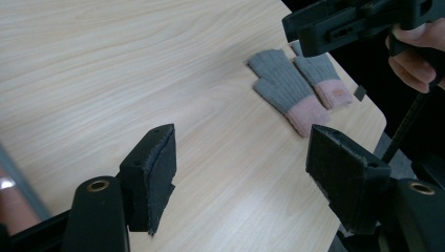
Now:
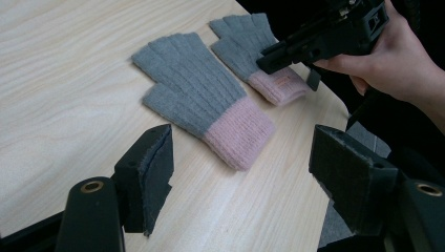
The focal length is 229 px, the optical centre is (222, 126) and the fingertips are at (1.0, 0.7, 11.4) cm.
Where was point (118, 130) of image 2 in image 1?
[240, 101]
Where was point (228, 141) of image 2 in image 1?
[301, 118]
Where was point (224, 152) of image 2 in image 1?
[299, 124]
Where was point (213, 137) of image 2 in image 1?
[293, 114]
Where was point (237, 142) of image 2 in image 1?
[307, 120]
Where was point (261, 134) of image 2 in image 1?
[322, 118]
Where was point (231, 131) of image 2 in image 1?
[304, 113]
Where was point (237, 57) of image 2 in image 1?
[309, 69]
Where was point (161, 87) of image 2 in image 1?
[263, 80]
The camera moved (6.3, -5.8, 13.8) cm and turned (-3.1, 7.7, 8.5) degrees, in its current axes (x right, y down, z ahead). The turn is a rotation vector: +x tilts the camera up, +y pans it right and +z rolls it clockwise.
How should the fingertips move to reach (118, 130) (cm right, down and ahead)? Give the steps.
In image 1: (240, 101)
Lens distortion: small
With the camera's turn undone = (240, 101) rotated by (3.1, -7.7, -8.5) degrees = (204, 88)
Parallax in x = 204 - 118 = 86 px
Pixels from centre = 204 - 222 = -18 px
Depth = (focal length * move right - pixels from centre * move ahead) / parallax = (229 * 6.3 - (-18) * 13.8) / 86 = (1442.7 - (-248.4)) / 86 = 1691.1 / 86 = 19.7 cm
Right of the camera ~ -9.1 cm
Down from the camera ~ 0.4 cm
Offset = (right, down, depth) - fingertips = (-9.1, 0.4, 19.7) - (1.0, 0.7, 11.4) = (-10.1, -0.3, 8.3) cm
Between the fingers? no
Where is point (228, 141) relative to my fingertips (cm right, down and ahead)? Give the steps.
In image 1: (301, 118)
Lens distortion: small
With the camera's turn undone = (301, 118) rotated by (3.1, -7.7, -8.5) degrees = (265, 97)
Parallax in y = 97 - 141 = -44 px
Pixels from centre = 97 - 126 = -29 px
Depth = (focal length * move down - pixels from centre * move ahead) / parallax = (229 * (-5.8) - (-29) * 13.8) / (-44) = (-1328.2 - (-400.2)) / (-44) = -928 / (-44) = 21.1 cm
Right of the camera = (x - centre x) * depth / focal length = (228 - 222) * 21.1 / 229 = 0.6 cm
Down from the camera = (y - centre y) * depth / focal length = (141 - 126) * 21.1 / 229 = 1.4 cm
Offset = (right, down, depth) - fingertips = (0.6, 1.4, 21.1) - (1.0, 0.7, 11.4) = (-0.4, 0.7, 9.7) cm
Between the fingers? no
